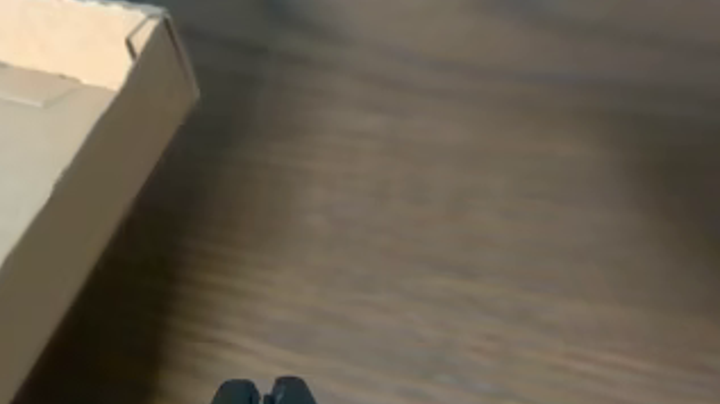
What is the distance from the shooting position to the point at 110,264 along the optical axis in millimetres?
304

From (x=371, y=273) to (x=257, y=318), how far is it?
1.86 inches

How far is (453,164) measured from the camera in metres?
0.29

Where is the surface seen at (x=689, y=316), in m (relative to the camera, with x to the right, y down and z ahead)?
(0.105, 0.037, 0.257)

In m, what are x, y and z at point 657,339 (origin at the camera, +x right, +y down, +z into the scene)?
(0.095, 0.044, 0.257)

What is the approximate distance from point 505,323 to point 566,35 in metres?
0.11

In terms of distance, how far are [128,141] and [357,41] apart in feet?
0.41

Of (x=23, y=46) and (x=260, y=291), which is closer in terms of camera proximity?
(x=23, y=46)

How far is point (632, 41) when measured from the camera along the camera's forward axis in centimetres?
28.8

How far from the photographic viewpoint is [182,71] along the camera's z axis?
24.3 cm

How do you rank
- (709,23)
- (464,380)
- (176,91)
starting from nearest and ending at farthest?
(176,91) → (464,380) → (709,23)

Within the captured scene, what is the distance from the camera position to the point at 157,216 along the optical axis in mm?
306

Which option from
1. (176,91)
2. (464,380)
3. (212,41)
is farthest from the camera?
(212,41)

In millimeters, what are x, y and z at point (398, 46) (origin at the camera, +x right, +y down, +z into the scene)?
(15, -65, 307)

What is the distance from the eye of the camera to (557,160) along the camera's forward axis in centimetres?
28.1

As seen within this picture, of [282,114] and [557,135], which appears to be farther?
[282,114]

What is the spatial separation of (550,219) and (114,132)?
6.12 inches

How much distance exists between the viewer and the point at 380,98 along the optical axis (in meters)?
0.30

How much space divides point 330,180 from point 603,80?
108 millimetres

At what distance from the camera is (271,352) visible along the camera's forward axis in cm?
28.0

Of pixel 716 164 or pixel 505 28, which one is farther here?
pixel 505 28

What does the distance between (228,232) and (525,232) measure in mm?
115

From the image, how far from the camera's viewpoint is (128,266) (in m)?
0.30
